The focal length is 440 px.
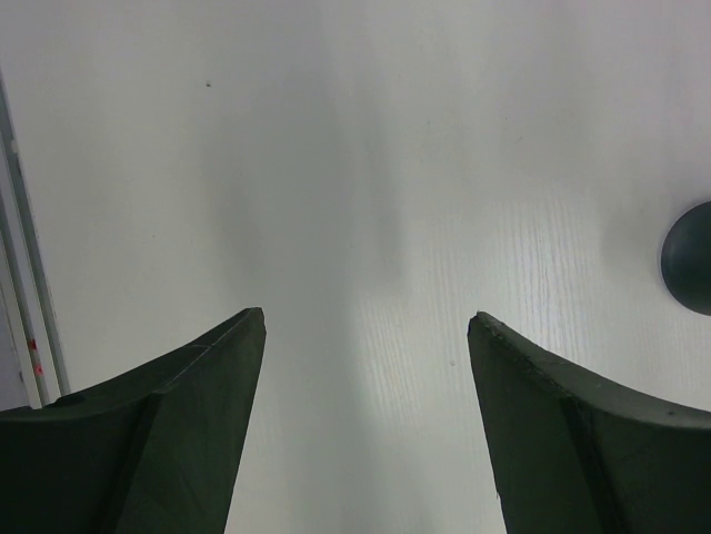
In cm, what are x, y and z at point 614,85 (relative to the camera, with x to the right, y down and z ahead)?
(19.1, -13.7, 32.3)

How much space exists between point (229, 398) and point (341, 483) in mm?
269

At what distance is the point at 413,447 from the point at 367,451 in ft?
0.122

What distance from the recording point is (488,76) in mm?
319

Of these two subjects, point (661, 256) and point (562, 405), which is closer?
point (562, 405)

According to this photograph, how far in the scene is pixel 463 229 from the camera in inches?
12.97

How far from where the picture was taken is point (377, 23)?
12.33 inches

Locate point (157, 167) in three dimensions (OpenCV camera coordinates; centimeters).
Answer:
(-15.0, -7.4, 31.8)

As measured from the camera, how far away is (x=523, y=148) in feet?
1.067

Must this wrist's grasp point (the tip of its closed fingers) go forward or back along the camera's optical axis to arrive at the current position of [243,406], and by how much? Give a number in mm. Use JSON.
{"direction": "back", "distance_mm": 20}

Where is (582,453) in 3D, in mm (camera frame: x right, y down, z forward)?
(37, 31, 71)

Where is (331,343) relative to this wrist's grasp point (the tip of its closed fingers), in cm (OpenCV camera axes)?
(-2.4, 3.9, 18.5)

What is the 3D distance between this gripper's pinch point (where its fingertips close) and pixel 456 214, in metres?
0.201

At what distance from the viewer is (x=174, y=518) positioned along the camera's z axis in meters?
0.085

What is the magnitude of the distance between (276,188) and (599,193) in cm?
24.6

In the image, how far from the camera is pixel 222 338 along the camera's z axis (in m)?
0.114

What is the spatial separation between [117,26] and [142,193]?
11.9 cm

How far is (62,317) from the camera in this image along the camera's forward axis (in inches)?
12.84

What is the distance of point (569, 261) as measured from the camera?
33.5 centimetres

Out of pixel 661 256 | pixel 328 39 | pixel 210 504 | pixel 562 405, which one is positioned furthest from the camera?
pixel 661 256

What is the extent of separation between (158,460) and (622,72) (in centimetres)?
38.4

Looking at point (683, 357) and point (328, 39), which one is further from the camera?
point (683, 357)

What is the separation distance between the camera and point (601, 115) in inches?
12.79

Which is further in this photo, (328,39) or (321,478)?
(321,478)

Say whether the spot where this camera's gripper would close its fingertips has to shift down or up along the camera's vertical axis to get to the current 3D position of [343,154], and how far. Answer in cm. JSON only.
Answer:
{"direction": "up", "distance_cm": 10.3}

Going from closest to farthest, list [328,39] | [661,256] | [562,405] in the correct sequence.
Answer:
[562,405] < [328,39] < [661,256]

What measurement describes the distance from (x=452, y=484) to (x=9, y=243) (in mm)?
394
